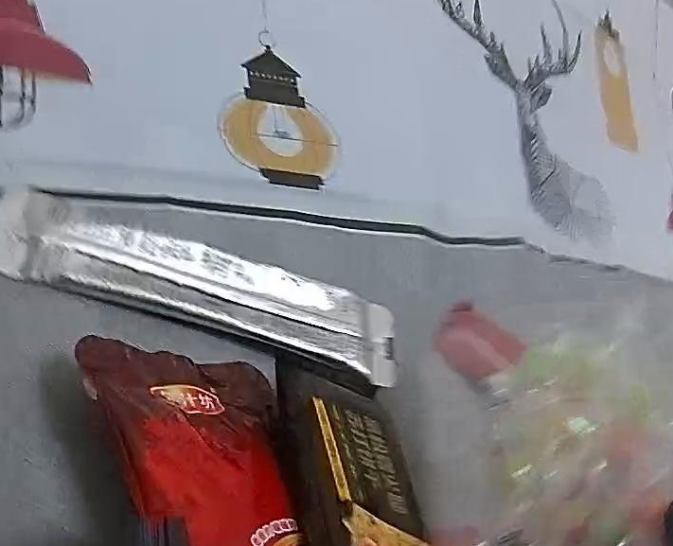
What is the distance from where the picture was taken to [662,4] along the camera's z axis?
668 millimetres

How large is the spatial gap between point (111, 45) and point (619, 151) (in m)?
0.454

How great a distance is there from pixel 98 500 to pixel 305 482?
0.058 m

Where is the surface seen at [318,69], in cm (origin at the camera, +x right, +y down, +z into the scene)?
(-0.6, -11.1, 37.6)

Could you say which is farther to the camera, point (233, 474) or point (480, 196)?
point (480, 196)

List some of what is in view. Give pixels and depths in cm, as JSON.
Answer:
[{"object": "silver stick pack", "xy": [185, 280], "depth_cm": 25.2}, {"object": "dark red snack pouch", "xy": [195, 450], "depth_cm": 16.9}]

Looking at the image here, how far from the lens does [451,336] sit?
1.076ft

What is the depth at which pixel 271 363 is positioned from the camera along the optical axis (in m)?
0.254

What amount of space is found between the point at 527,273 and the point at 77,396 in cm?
29.3

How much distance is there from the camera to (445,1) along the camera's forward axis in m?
0.465

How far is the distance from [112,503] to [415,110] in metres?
0.307

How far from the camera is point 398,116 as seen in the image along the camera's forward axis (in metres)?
0.406

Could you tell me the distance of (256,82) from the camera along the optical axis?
13.69 inches

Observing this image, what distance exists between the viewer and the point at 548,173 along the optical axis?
49.8 cm

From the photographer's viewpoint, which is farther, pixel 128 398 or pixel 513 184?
pixel 513 184

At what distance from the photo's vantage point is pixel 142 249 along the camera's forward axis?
25.3 centimetres

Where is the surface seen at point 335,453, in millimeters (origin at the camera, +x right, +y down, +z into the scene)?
(1, 50, 195)

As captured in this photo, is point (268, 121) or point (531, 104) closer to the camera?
point (268, 121)
